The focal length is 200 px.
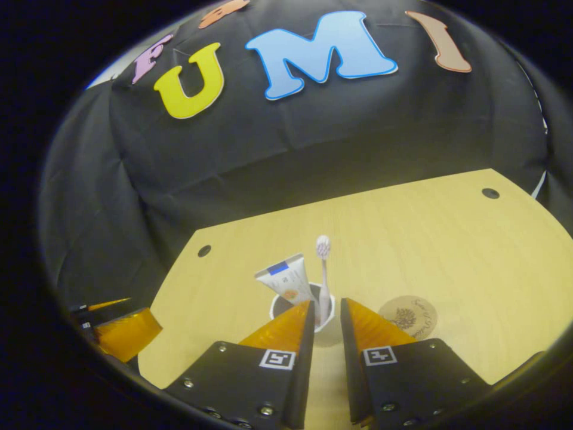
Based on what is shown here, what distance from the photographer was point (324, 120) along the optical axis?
0.456 metres

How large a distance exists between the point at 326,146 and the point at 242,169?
286 mm

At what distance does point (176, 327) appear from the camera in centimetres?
36.7

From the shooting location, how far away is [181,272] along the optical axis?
0.602 m

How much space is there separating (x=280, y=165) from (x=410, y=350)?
585 millimetres

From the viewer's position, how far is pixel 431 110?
0.348 m

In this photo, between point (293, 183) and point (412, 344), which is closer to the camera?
point (412, 344)

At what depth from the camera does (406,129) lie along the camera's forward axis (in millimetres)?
409

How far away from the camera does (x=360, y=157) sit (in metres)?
0.502

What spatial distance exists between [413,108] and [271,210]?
0.590 m

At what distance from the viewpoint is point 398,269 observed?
28.5 cm

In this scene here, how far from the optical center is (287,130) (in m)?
0.505

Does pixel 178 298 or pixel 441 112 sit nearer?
pixel 441 112

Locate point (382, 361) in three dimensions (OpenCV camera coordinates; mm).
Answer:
(38, 70, 54)

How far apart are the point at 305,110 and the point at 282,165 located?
200mm

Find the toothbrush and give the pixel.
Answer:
(323, 280)

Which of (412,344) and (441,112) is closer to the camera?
(412,344)

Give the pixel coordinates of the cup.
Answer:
[284,307]

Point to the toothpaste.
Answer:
[290, 279]

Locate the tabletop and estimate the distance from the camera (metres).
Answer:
[478,263], 0.200 metres

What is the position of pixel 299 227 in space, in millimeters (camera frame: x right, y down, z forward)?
(36, 37, 545)

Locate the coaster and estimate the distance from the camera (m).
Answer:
(407, 316), 0.199 m
